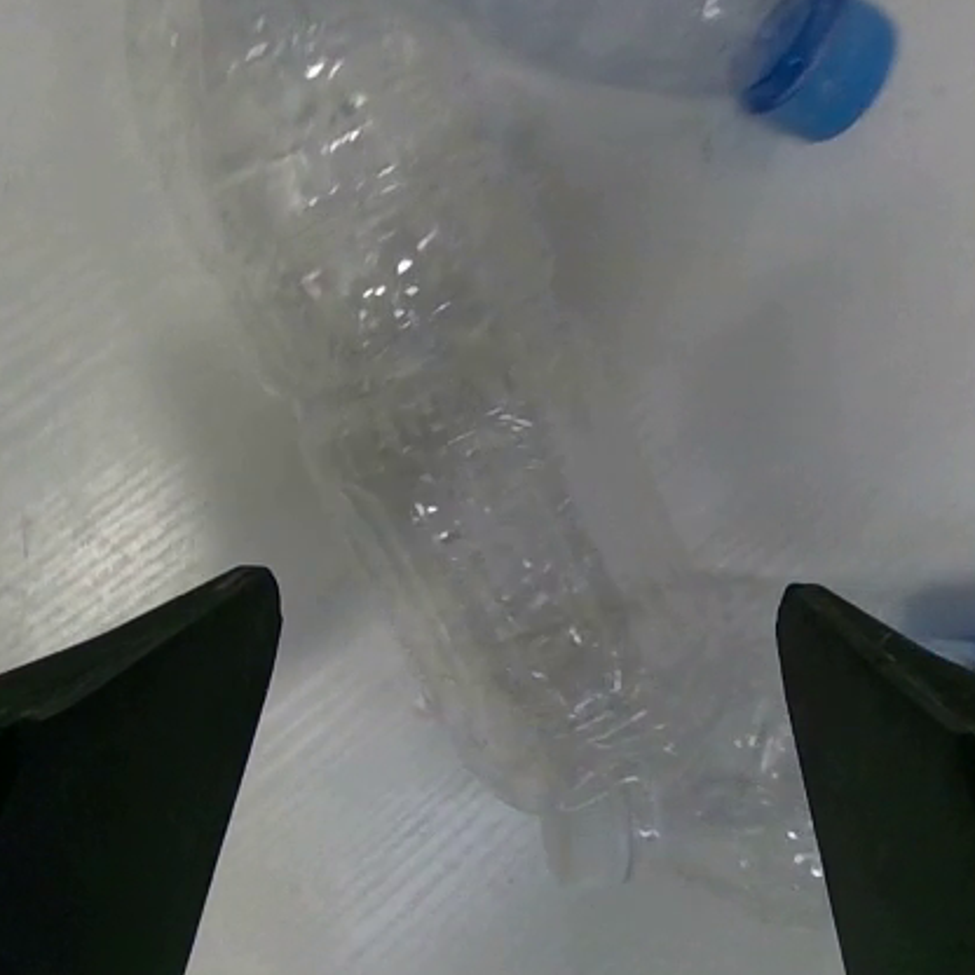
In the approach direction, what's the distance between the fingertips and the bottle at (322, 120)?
4.4 in
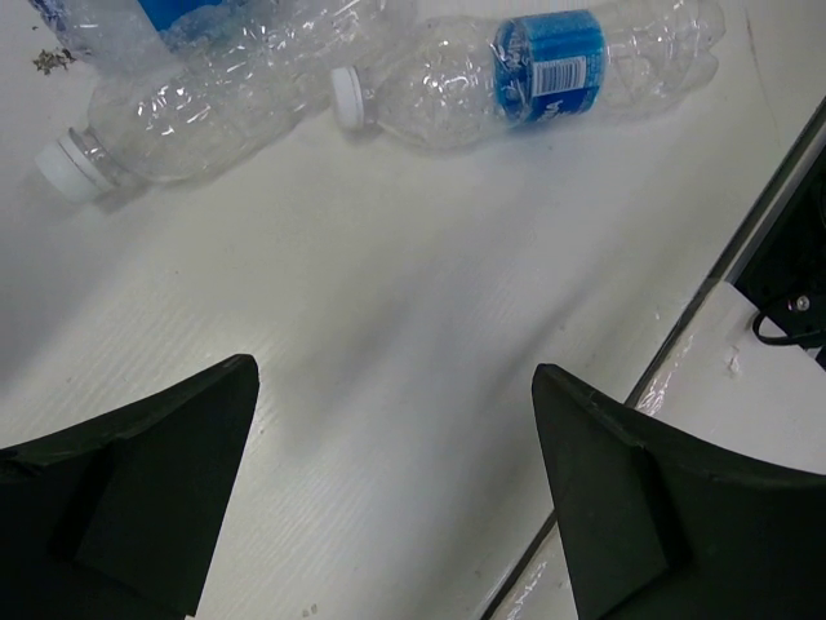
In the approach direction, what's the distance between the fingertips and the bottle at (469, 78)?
9.3 in
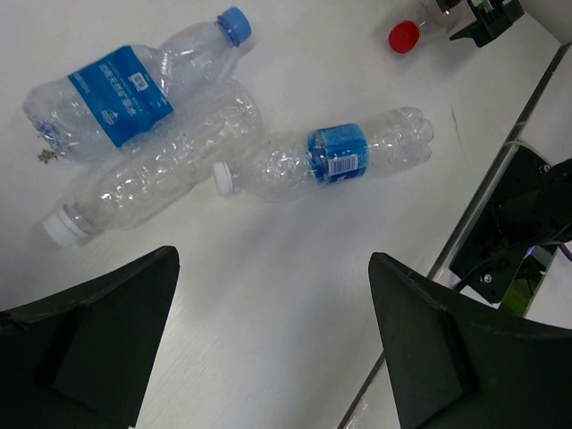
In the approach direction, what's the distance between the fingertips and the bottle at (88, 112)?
7.0 in
